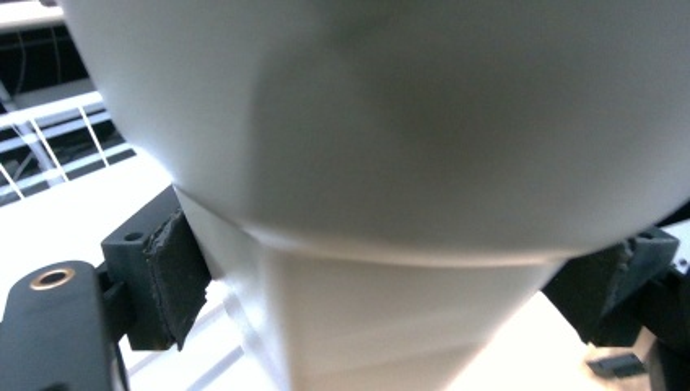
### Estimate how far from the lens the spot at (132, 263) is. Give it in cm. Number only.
6.9

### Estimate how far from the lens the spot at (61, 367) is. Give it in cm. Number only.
5.0

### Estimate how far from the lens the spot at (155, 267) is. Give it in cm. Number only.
7.0

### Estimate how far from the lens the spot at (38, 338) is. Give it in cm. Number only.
5.4

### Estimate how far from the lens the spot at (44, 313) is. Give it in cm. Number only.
5.8

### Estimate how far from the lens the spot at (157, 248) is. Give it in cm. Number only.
7.0

